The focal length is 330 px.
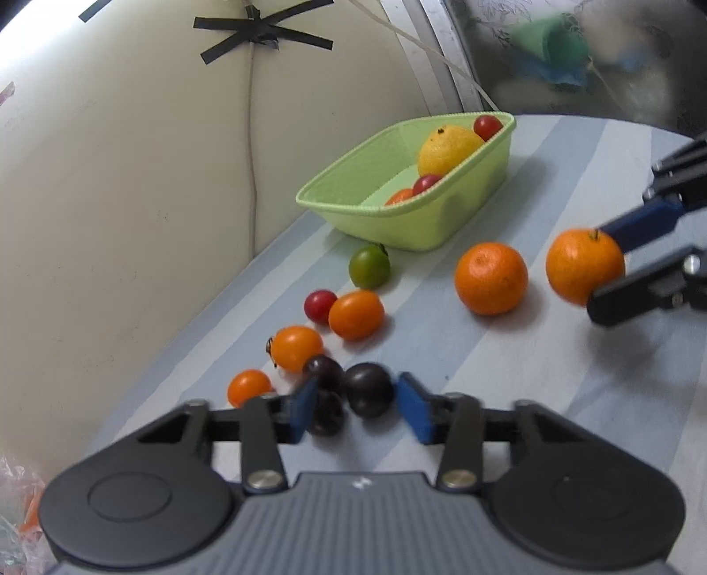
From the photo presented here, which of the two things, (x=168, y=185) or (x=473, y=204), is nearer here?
(x=473, y=204)

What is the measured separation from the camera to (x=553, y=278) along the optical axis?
12.2 cm

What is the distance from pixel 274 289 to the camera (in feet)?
1.05

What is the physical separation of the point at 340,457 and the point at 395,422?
0.115 feet

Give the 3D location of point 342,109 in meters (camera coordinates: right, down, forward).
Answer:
(-0.029, -0.295, 0.437)

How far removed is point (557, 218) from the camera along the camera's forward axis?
0.21 m

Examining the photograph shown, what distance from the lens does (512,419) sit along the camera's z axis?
93 millimetres

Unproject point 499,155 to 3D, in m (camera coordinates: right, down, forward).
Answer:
(0.115, -0.123, 0.237)

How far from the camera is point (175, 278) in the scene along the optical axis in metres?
0.36

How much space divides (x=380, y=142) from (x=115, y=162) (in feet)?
1.02

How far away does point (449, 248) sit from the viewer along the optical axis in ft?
0.78

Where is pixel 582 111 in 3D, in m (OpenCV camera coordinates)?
(0.379, -0.329, 0.395)

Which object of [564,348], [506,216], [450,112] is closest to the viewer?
[564,348]

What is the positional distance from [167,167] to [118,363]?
0.25 meters

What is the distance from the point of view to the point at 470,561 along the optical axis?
3.4cm

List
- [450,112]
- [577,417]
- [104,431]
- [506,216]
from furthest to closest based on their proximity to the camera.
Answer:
[450,112] > [104,431] > [506,216] > [577,417]

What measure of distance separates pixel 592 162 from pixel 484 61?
37.1 cm

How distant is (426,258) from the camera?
0.793 ft

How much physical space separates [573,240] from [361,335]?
0.14 metres

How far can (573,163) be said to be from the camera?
243 mm

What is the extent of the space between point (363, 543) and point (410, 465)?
0.377ft

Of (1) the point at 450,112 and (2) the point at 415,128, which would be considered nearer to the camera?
(2) the point at 415,128

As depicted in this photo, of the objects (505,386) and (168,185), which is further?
(168,185)
